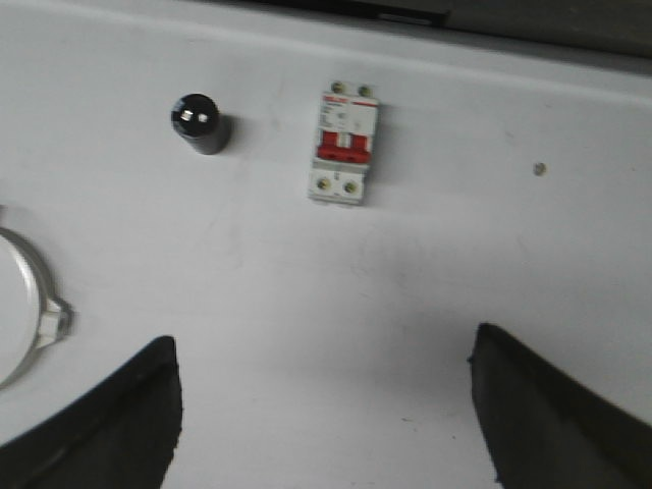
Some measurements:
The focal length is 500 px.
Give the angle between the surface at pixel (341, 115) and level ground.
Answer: 4°
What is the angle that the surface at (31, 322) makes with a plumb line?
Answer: 81°
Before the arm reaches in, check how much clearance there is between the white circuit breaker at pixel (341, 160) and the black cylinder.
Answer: 6cm
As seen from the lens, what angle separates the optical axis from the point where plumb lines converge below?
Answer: 4°
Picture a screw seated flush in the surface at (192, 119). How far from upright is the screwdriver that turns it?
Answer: 1°
